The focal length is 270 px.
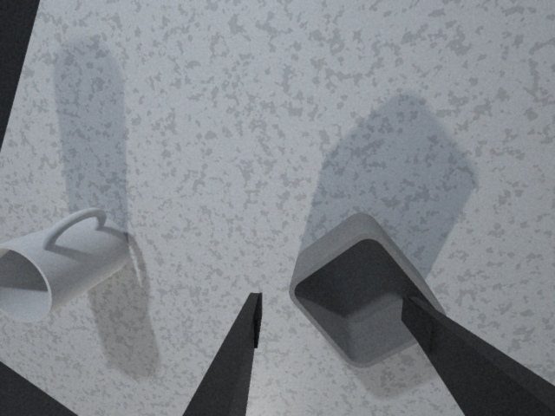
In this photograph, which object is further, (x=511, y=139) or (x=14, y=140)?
(x=14, y=140)

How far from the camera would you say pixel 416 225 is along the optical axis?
273 mm

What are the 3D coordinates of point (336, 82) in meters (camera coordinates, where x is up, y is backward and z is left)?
(0.116, -0.253, -0.055)

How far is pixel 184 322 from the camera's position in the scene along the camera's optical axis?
0.358 metres

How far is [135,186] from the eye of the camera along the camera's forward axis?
0.320 meters

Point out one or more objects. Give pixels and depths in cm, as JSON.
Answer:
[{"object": "mug", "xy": [59, 263], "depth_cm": 25.9}, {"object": "bin", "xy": [358, 290], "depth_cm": 29.9}]

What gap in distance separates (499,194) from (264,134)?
0.229 m

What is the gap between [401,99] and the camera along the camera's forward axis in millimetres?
247

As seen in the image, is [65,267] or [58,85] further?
[58,85]

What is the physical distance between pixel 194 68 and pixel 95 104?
0.125m

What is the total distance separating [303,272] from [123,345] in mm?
316

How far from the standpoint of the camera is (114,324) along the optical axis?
382 millimetres

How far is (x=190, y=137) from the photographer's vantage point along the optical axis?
29.2cm

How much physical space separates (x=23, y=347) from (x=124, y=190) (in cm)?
34.3

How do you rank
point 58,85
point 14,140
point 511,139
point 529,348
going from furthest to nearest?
1. point 14,140
2. point 58,85
3. point 529,348
4. point 511,139

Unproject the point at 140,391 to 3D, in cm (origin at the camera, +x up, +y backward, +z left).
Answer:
(-27.4, -40.7, 20.5)

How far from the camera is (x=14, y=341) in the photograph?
43.0cm

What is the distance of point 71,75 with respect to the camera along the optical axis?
0.981 feet
